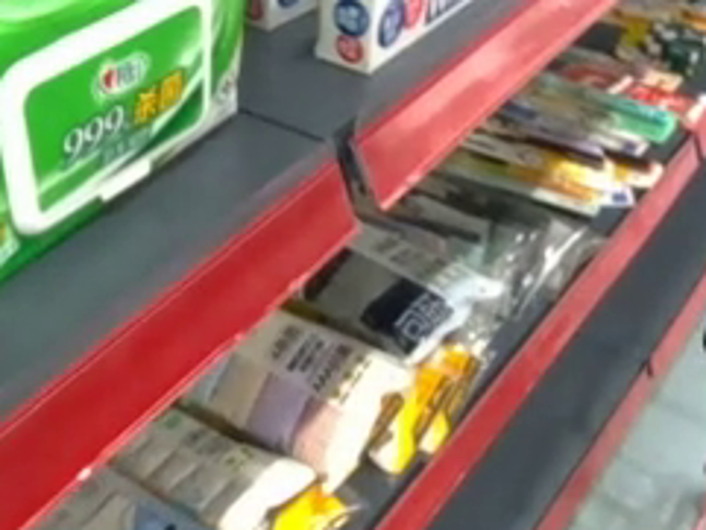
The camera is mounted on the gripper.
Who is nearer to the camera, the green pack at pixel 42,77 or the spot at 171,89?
The green pack at pixel 42,77.

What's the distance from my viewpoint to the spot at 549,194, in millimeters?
1133 millimeters.

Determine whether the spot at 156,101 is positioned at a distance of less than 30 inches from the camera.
Yep.

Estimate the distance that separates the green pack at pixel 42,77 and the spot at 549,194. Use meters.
0.858 meters.

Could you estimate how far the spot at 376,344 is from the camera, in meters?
0.841 meters.

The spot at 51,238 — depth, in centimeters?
38.6 centimeters.

